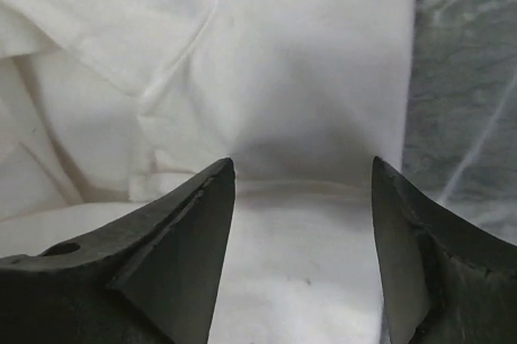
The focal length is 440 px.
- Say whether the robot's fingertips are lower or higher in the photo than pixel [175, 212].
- higher
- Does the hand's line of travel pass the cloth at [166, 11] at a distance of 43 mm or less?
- no
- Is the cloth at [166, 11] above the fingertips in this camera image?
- yes
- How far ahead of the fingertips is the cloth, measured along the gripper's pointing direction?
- about 25 mm
